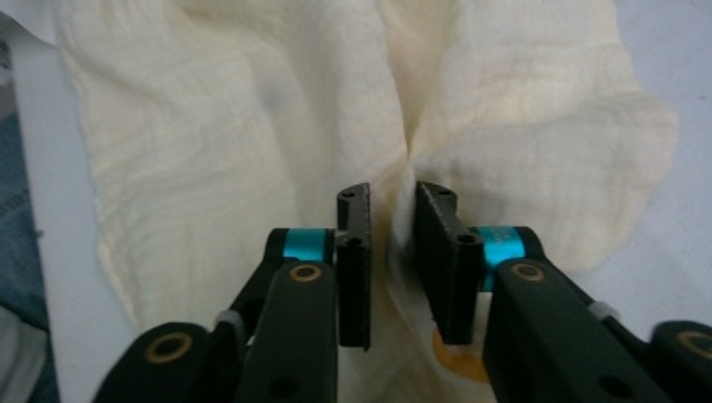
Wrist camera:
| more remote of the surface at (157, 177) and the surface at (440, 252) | The surface at (157, 177). |
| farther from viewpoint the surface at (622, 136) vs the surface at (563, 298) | The surface at (622, 136). |
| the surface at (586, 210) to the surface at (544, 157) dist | 1.8 centimeters. |
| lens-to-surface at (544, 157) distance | 10.0 centimeters. |
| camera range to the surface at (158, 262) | 10.8 centimeters. |
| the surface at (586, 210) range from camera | 9.5 centimeters. |
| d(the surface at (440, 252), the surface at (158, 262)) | 8.2 centimeters. |
